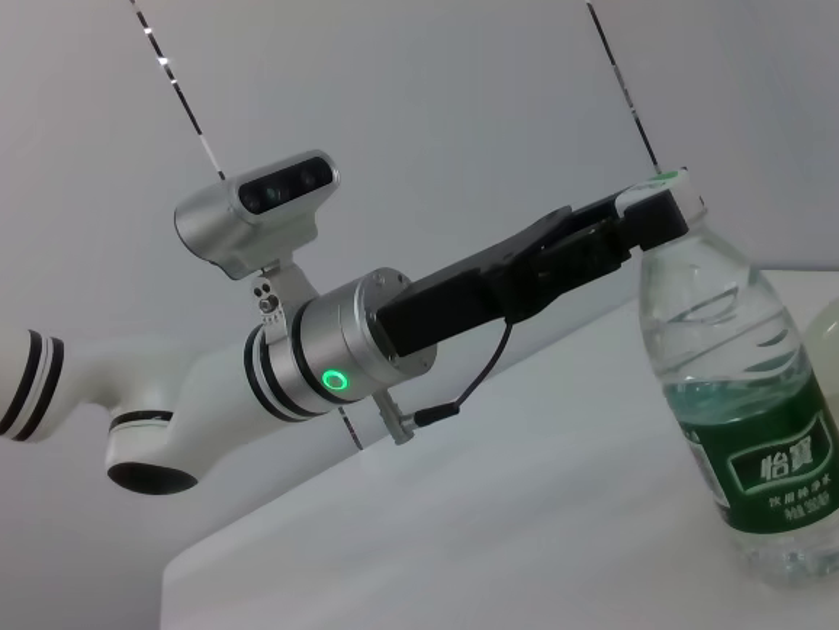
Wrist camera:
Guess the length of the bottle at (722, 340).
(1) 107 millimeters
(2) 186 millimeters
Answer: 2
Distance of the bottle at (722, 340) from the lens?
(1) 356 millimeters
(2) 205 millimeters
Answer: 1
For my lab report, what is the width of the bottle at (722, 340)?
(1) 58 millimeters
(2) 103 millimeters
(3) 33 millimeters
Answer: 1
